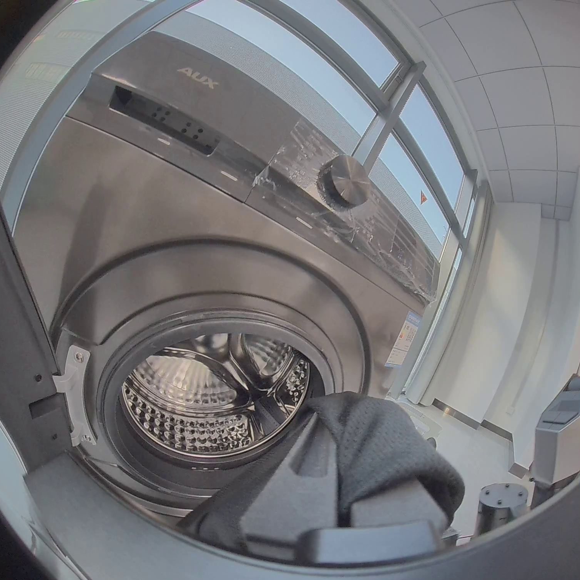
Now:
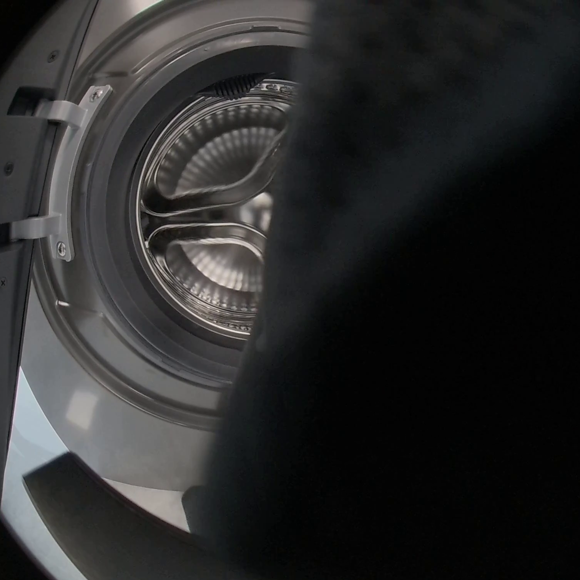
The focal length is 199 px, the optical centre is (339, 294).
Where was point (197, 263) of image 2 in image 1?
[158, 372]
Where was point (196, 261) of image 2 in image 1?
[156, 370]
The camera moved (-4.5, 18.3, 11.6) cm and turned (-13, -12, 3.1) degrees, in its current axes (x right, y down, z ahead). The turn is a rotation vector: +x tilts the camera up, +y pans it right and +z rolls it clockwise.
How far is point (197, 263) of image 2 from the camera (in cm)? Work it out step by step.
Match in image 1: (158, 372)
Lens distortion: too large to triangulate
Depth ≈ 36.8 cm
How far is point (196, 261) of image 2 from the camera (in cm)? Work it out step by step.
Match in image 1: (156, 370)
Lens distortion: too large to triangulate
Depth ≈ 36.6 cm
